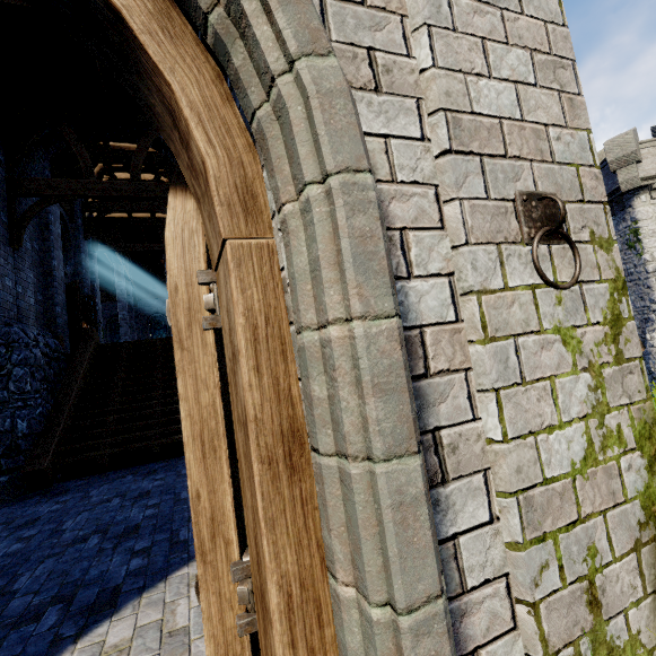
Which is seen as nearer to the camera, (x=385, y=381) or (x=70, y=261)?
(x=385, y=381)

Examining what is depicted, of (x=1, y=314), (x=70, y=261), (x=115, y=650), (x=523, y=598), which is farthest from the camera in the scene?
(x=70, y=261)

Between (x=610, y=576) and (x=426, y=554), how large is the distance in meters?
1.08

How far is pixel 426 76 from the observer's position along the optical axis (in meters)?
1.47

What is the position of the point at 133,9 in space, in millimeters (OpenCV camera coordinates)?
(-629, -1029, 1149)

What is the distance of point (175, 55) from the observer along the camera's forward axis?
3.87 feet

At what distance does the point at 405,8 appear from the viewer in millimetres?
1509

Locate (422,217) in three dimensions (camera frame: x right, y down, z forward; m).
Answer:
(0.36, -0.43, 1.40)

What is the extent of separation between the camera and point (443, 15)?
152 centimetres

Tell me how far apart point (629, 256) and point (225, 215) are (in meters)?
28.8

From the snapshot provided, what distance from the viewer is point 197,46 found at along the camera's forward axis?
1211 mm

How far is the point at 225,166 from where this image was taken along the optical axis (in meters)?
1.19

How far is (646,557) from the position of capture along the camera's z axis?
60.2 inches

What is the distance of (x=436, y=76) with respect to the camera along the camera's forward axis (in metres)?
1.46

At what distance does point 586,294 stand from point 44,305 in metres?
13.3

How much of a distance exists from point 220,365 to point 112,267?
32.8m

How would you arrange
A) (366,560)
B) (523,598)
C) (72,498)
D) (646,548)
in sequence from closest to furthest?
(366,560) → (523,598) → (646,548) → (72,498)

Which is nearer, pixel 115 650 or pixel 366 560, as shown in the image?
pixel 366 560

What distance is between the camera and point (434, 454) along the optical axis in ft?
4.18

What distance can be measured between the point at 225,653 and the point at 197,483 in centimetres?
68

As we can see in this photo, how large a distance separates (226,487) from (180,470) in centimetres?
638

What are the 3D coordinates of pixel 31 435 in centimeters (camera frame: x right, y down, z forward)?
(-598, 216, 717)

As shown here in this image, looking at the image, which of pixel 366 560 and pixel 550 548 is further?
pixel 550 548
